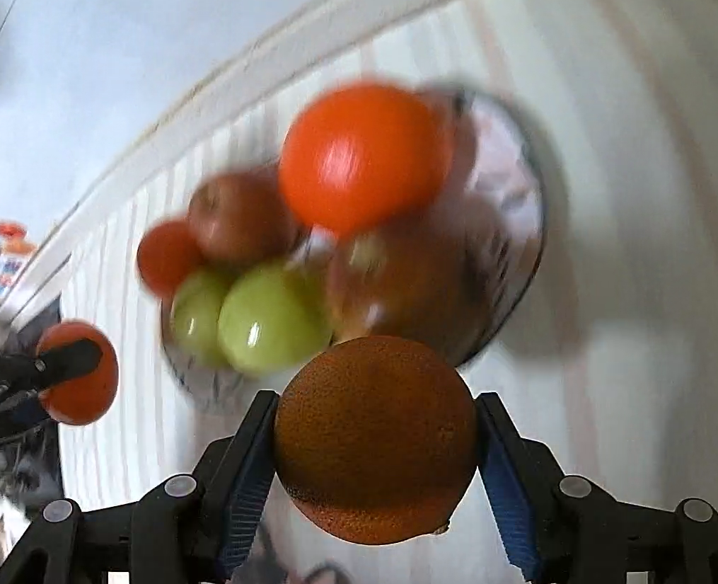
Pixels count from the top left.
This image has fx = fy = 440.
Of the surface at 676,242 and the surface at 255,469, the one sitting further away is the surface at 676,242.
The actual distance between the bright orange at 366,159 and the surface at 600,3 is close to 18 centimeters.
A string stretched from the surface at 16,386 to the plate at 525,212 would measure 25 centimeters.
In camera coordinates, the plate at 525,212 has a depth of 18 centimeters.
The depth of the bright orange at 366,159 is 17 centimeters.
The surface at 27,115 lies at roughly 30 centimeters from the camera.
Judging by eye, the surface at 239,495 is 7 centimeters from the camera.
